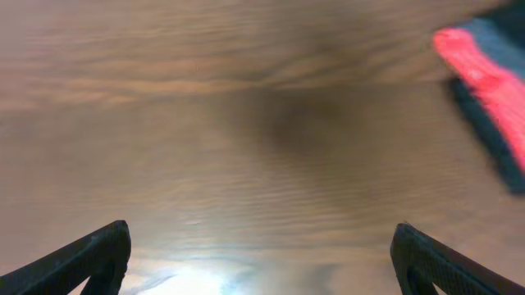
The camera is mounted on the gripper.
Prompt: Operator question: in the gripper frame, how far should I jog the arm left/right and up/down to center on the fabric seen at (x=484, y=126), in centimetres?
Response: right by 23.7 and down by 2.6

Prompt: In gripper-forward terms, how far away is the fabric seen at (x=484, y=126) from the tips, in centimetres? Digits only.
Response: 19.4

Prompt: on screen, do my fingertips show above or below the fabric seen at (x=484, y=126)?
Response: below

